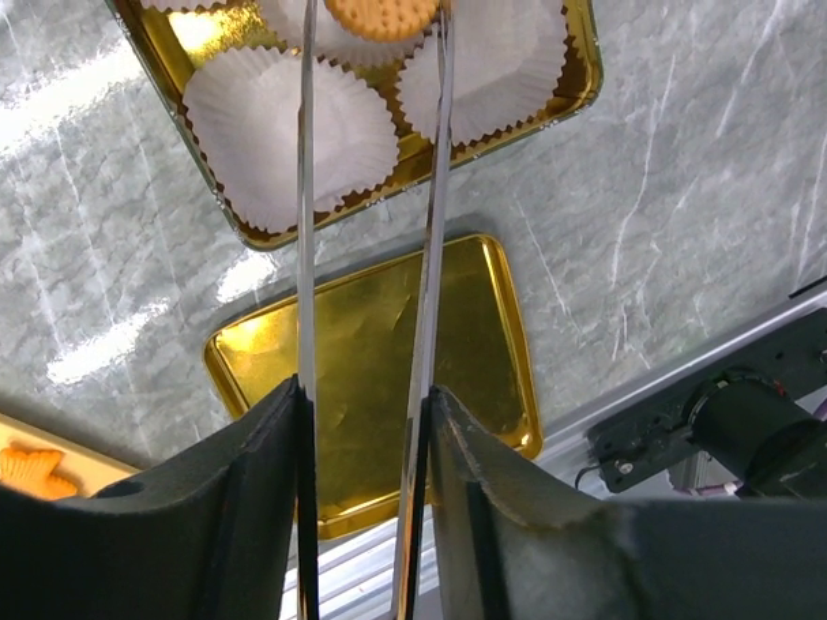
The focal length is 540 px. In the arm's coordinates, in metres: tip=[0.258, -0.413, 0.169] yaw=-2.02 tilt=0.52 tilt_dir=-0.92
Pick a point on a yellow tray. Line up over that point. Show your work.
Yellow tray: at (365, 310)
Going straight down, the gripper lands at: (309, 251)
Gap right in the picture: about 0.030 m
Gap up in the picture: about -0.037 m
Picture right, in the arm's axes = (cos(yaw), sin(yaw)) = (cos(-2.02), sin(-2.02)) = (-0.434, -0.901)
Picture up, in the arm's axes = (-sin(yaw), cos(yaw)) = (0.901, -0.434)
Move = gap right * picture right + gap up * picture up = 0.030 * (-0.434, -0.901) + (-0.037) * (0.901, -0.434) = (-0.046, -0.011) m
Target = tip + move = (0.258, -0.413) + (-0.046, -0.011) = (0.212, -0.424) m
Length of the move = sqrt((-0.046)^2 + (-0.011)^2) = 0.047 m
Already lined up (within 0.02 m)? 0.047 >= 0.02, so no
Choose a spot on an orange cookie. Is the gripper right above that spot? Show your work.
Orange cookie: at (26, 470)
Going straight down, the gripper lands at: (309, 251)
Gap right in the picture: about -0.163 m
Gap up in the picture: about -0.114 m
Picture right, in the arm's axes = (cos(yaw), sin(yaw)) = (cos(-2.02), sin(-2.02)) = (-0.434, -0.901)
Picture up, in the arm's axes = (-sin(yaw), cos(yaw)) = (0.901, -0.434)
Move = gap right * picture right + gap up * picture up = -0.163 * (-0.434, -0.901) + (-0.114) * (0.901, -0.434) = (-0.032, 0.196) m
Target = tip + move = (0.258, -0.413) + (-0.032, 0.196) = (0.226, -0.217) m
Length of the move = sqrt((-0.032)^2 + 0.196^2) = 0.199 m
Lined up (within 0.02 m)? 0.199 >= 0.02, so no
